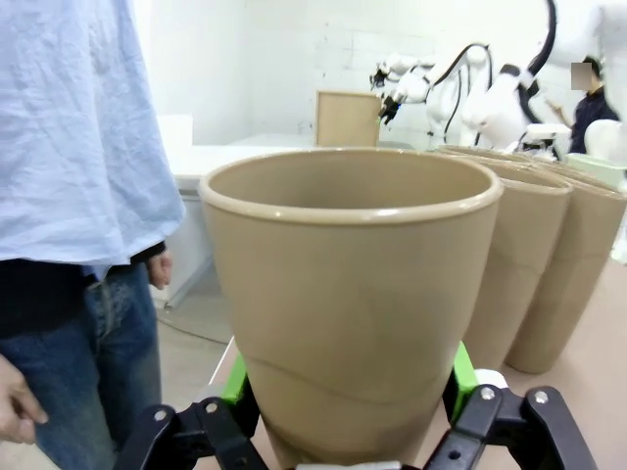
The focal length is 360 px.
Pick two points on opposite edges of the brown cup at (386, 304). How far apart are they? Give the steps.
True size ≈ 5.8 cm
Endpoints: (230, 312), (474, 300)
Size in pixels = √((474 − 230)² + (312 − 300)²) = 244 px
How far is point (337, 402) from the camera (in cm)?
8.0
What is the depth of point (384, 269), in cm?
6.1
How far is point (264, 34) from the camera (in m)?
2.941
